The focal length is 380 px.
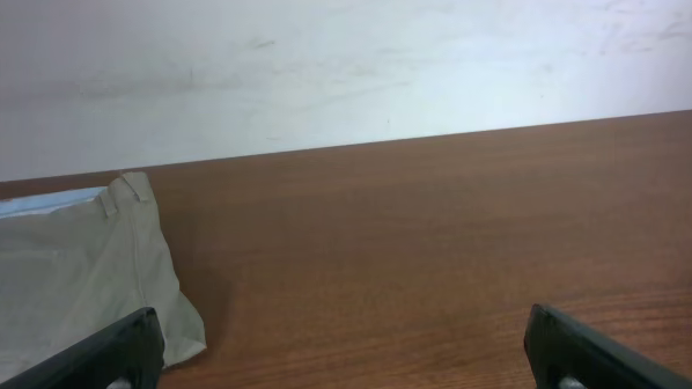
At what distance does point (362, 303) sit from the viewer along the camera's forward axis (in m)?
0.328

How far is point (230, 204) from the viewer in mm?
490

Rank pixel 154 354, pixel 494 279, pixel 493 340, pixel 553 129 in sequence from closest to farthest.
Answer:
1. pixel 154 354
2. pixel 493 340
3. pixel 494 279
4. pixel 553 129

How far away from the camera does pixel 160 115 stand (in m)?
0.576

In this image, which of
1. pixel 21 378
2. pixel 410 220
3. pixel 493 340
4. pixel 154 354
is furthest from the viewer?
pixel 410 220

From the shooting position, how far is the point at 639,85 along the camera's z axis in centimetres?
63.6

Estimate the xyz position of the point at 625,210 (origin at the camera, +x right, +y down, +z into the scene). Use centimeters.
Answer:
(31.9, 1.8, 42.3)

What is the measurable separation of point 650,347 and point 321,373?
0.242m

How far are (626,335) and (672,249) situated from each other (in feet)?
0.466

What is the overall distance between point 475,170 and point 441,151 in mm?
79

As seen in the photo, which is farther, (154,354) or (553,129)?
(553,129)

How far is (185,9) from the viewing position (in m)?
0.512

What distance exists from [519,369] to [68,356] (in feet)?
0.915

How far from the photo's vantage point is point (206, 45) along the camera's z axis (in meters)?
0.536

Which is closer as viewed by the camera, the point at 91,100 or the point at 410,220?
the point at 410,220

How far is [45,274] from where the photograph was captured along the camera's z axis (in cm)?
29.7

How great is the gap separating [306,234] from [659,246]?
36.0cm

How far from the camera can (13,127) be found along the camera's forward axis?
56.2 cm

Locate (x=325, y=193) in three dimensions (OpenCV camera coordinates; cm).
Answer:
(-2.7, -0.1, 49.8)

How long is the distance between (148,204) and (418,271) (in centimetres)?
28.6

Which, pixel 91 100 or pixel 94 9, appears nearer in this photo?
pixel 94 9

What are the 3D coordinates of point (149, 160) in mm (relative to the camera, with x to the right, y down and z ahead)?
(-319, -55, 610)

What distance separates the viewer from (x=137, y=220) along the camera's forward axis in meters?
0.373
